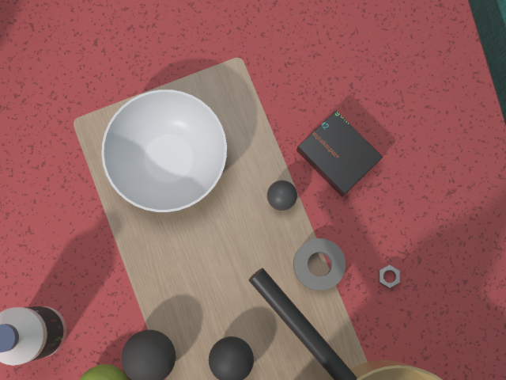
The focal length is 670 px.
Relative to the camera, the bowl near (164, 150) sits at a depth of 35 inches.
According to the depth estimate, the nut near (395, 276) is 34 inches from the camera.
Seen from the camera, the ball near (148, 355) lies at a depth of 31 inches.
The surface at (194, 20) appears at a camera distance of 37 inches.
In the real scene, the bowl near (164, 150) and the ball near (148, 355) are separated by 11 inches, point to point.
